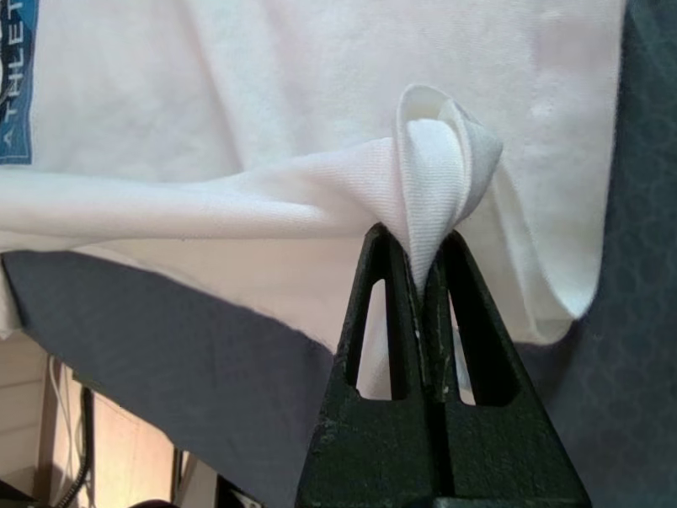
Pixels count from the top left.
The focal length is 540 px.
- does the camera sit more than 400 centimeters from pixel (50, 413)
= No.
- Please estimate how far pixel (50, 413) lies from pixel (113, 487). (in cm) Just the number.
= 34.7
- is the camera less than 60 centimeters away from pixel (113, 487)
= No.
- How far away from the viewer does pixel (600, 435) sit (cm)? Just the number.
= 14.2
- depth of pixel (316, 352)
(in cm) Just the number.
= 21.2
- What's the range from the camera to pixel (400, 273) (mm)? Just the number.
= 108
